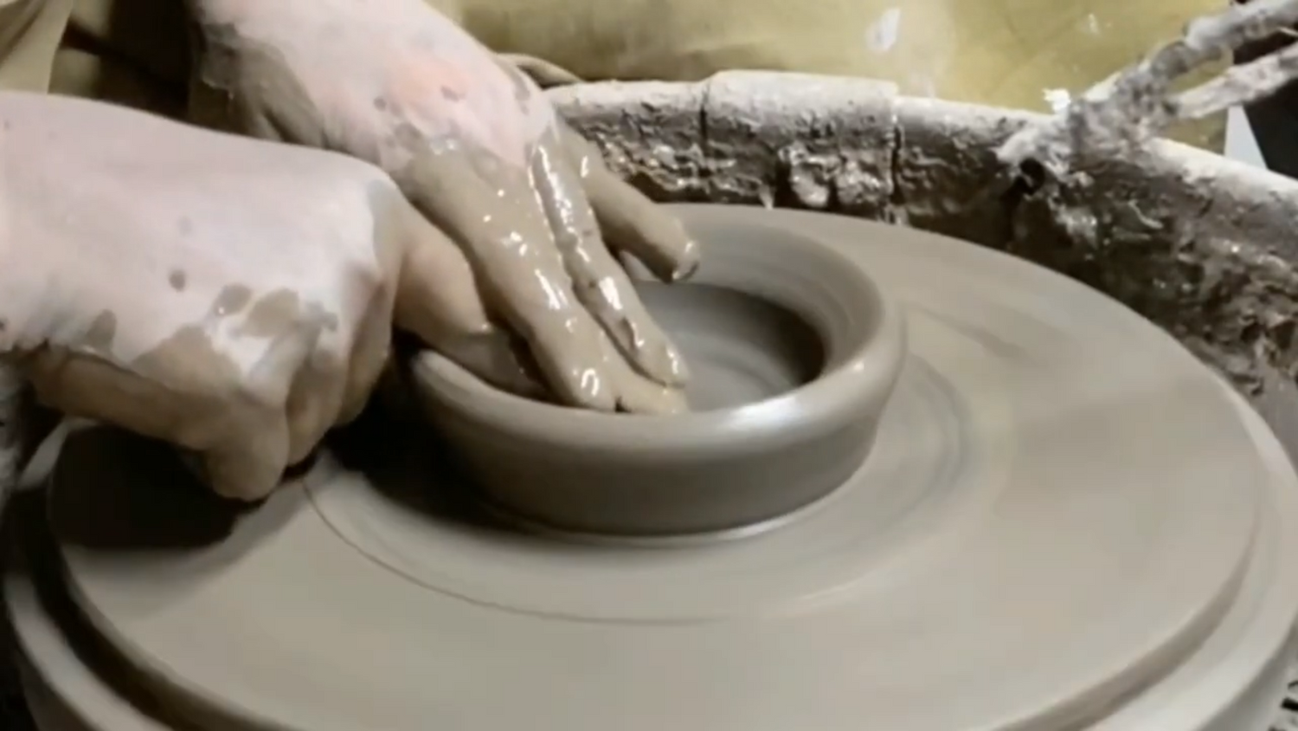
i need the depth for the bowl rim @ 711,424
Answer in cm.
The bowl rim @ 711,424 sits about 68.7 cm away.
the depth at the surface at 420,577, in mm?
Depth: 695 mm.
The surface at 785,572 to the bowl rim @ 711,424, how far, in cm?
My estimate is 5.0 cm.
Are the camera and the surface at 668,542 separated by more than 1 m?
no
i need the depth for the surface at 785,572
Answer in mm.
I'd estimate 693 mm.
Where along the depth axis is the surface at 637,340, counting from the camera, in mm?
Approximately 745 mm.
